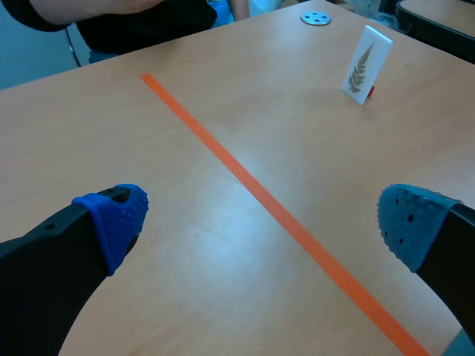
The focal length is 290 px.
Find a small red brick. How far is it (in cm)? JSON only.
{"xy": [370, 92], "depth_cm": 53.3}
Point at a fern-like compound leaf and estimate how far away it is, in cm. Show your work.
Position in the image: (361, 67)
Edge pixels: (352, 91), (367, 49)
Size in the image = √((367 − 352)² + (91 − 49)²) = 45 px
True size ≈ 7.3 cm
Distance from the camera = focal length × true size / size in the image = 290 × 7.3 / 45 = 47.0 cm
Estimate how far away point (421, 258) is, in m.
0.091
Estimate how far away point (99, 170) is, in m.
0.405
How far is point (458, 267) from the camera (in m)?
0.080
